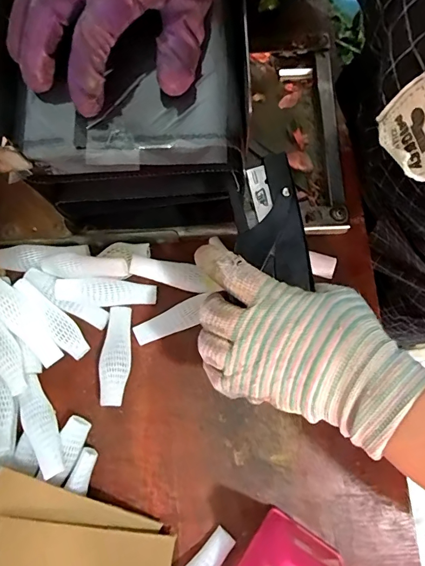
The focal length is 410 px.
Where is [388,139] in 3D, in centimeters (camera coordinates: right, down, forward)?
(8.9, -7.2, 20.6)

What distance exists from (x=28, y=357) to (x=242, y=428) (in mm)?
204

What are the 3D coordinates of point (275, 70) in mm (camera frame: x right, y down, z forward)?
(68, -230, 443)

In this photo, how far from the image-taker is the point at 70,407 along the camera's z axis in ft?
1.230

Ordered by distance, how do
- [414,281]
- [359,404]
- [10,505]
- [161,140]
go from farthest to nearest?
[414,281], [10,505], [161,140], [359,404]

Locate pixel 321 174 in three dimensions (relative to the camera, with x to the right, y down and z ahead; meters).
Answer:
(0.111, -0.110, 0.416)

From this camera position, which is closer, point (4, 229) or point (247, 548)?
point (247, 548)

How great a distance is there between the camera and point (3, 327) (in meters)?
0.366

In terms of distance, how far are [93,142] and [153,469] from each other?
275 mm

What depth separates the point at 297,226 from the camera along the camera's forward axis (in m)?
0.285

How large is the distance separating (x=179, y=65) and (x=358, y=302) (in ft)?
0.602

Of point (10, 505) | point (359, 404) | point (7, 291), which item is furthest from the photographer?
point (7, 291)

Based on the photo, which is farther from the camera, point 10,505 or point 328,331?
point 10,505

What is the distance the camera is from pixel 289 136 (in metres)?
0.427

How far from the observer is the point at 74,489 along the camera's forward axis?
344mm

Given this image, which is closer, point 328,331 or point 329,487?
point 328,331

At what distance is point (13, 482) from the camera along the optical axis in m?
0.329

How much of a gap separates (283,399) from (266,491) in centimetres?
14.4

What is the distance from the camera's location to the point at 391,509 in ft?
1.142

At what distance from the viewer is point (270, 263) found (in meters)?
0.282

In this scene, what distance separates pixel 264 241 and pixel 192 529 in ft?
0.833

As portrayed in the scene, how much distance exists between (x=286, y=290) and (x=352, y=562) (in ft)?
0.816

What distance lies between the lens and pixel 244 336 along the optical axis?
25.6 centimetres
